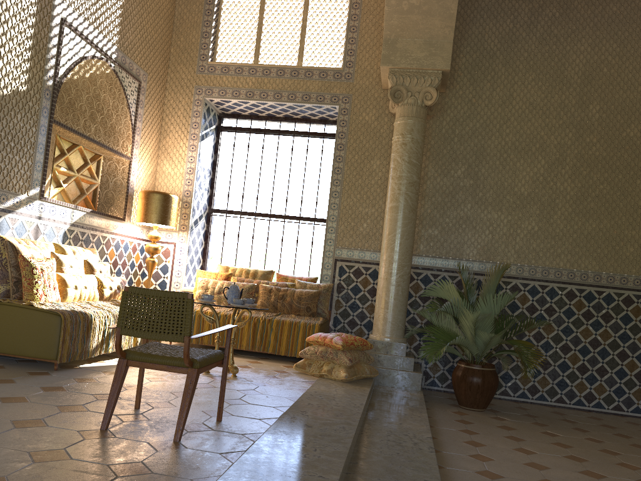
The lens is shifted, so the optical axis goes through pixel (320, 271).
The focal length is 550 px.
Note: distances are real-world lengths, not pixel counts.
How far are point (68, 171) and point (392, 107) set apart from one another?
231 inches

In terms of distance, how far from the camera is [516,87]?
414 inches

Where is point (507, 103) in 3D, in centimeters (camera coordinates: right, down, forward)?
(356, -319, 1053)

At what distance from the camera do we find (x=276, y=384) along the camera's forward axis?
7.46 m

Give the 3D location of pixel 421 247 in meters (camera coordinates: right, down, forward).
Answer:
(1.94, -0.47, 10.65)

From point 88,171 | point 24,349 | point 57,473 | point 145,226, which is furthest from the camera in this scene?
point 145,226

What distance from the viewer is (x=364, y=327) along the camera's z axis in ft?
35.3

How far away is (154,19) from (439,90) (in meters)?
5.67

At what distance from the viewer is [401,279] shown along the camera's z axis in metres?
9.79

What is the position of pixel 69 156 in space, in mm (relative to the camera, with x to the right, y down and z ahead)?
(-4068, -1854, 8971)

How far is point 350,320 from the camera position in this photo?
425 inches

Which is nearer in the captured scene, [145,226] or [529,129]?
[529,129]

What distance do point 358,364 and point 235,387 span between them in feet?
7.75

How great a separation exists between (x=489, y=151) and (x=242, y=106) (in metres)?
5.14

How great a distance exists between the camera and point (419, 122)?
9865 millimetres

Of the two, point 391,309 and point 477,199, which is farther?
point 477,199

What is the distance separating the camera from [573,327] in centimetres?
1019

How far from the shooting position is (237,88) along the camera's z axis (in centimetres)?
1132

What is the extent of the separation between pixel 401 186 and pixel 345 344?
125 inches

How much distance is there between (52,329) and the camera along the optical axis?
668 centimetres

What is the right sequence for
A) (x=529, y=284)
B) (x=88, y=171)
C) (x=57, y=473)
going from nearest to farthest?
1. (x=57, y=473)
2. (x=88, y=171)
3. (x=529, y=284)

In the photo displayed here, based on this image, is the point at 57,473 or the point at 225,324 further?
the point at 225,324

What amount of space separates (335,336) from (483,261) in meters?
3.63
